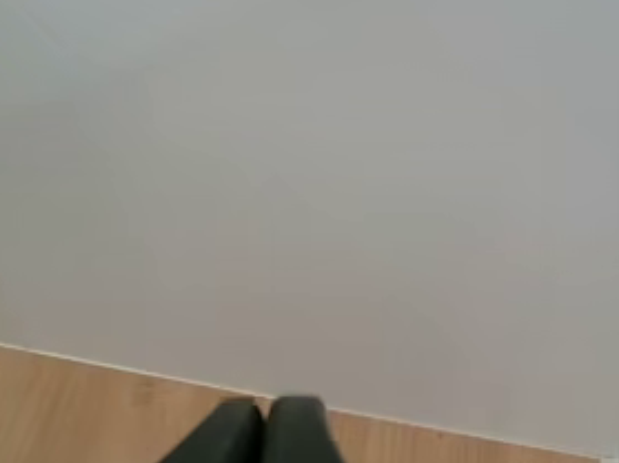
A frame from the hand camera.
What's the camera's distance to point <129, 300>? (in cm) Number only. 47
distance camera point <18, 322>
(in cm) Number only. 51
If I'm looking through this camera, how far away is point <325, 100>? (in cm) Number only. 34
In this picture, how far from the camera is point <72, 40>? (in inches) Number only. 13
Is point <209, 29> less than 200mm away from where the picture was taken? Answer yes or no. no
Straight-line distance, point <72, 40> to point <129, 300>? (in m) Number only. 0.17
